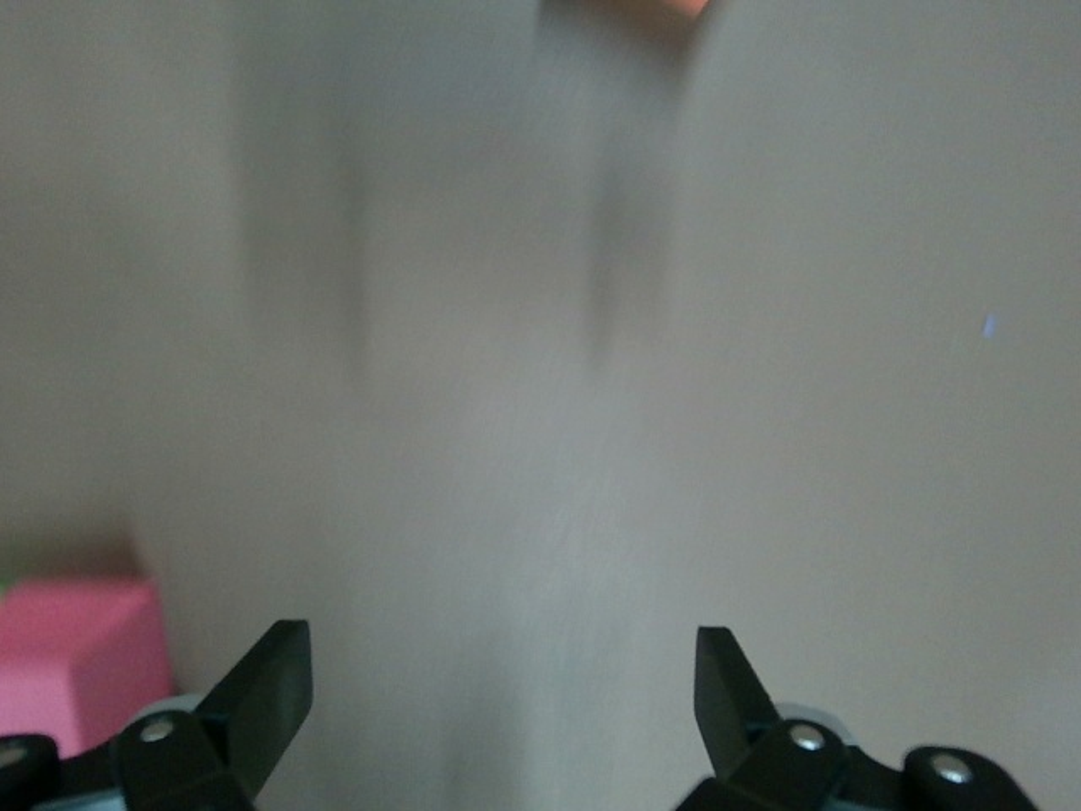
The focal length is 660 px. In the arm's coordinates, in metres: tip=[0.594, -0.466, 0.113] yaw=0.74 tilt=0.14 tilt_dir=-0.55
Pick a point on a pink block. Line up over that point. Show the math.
Pink block: at (85, 658)
Where the gripper would land: (510, 497)
Error right in the image ≈ -0.159 m
Error up in the image ≈ -0.042 m
Image right, in the arm's axes = (cos(yaw), sin(yaw)) = (cos(0.74), sin(0.74)) = (0.738, 0.674)
Image up, in the arm's axes = (-sin(yaw), cos(yaw)) = (-0.674, 0.738)
Move = error right * image right + error up * image up = -0.159 * (0.738, 0.674) + (-0.042) * (-0.674, 0.738) = (-0.089, -0.138) m
Goal = tip + move = (0.594, -0.466) + (-0.089, -0.138) = (0.505, -0.604) m
Distance to move = sqrt((-0.089)^2 + (-0.138)^2) = 0.164 m
Lined up before moving (within 0.02 m)? 0.164 >= 0.02, so no
